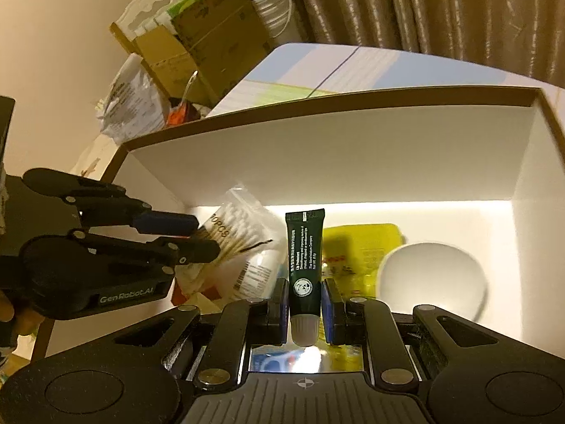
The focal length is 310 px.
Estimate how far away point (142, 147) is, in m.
0.262
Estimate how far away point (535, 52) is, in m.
0.852
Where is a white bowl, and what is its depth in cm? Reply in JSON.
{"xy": [433, 282], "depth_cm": 19.3}
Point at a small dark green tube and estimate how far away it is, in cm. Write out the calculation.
Pixel: (305, 257)
Endpoints: (305, 210), (305, 347)
Size in pixels = 347 - 210 = 137 px
Real size: about 6.6 cm
Depth = focal length * real size / size in pixels = 310 * 6.6 / 137 = 14.9 cm
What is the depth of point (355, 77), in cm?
38.1
